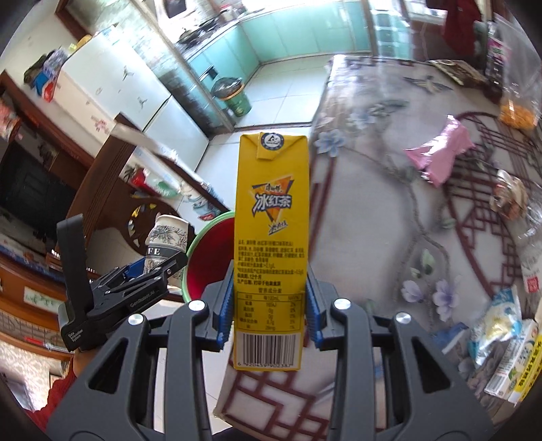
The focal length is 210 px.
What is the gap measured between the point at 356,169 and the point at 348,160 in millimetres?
23

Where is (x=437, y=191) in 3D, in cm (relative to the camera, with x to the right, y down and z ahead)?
(24.6, -3.1, 23.2)

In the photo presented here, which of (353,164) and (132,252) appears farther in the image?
(132,252)

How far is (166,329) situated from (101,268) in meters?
2.53

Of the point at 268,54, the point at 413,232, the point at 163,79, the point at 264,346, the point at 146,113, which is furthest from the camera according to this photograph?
the point at 268,54

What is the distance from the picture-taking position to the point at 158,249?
215 millimetres

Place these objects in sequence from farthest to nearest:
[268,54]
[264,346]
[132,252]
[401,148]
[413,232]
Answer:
[268,54]
[132,252]
[401,148]
[413,232]
[264,346]

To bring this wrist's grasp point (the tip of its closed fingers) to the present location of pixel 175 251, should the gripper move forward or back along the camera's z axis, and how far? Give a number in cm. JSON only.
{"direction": "forward", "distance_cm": 9.3}

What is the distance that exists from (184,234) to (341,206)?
21.3 centimetres

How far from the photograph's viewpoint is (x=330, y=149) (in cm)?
33.5

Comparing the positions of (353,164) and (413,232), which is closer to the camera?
(413,232)

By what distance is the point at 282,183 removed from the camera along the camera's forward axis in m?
0.10

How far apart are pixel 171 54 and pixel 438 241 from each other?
173.4 centimetres

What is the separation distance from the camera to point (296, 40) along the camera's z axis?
5.999ft

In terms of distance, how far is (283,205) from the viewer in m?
0.10

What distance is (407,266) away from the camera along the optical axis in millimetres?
214

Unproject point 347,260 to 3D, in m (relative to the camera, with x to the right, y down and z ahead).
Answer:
(0.100, 0.061, 0.249)

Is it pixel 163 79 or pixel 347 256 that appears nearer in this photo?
pixel 347 256

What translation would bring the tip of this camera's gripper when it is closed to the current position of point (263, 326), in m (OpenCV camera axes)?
(-0.004, 0.021, -0.034)

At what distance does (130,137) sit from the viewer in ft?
1.36

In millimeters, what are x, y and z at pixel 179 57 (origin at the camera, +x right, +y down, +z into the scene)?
(-651, -1112, 1082)

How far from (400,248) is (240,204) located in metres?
0.23

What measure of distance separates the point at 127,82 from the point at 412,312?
66.48 inches

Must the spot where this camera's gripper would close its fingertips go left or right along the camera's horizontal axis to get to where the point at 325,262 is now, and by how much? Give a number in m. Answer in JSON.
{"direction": "right", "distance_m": 0.071}

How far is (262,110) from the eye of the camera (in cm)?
174.8

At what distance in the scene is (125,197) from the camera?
0.44m

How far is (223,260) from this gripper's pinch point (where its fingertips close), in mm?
442
